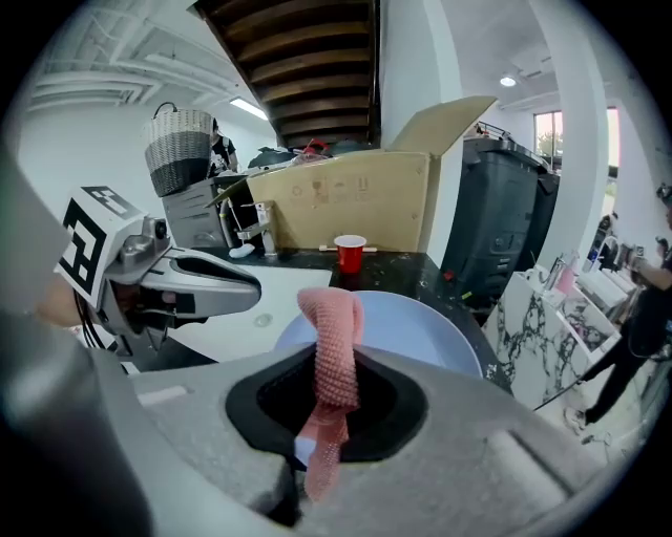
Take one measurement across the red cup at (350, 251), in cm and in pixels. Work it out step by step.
Real size ≈ 9.6 cm
Edge pixels: (350, 235), (350, 273)
Size in pixels = 273 − 235 = 38 px
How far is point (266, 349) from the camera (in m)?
0.219
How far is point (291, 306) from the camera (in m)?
0.309
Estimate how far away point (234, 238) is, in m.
0.755
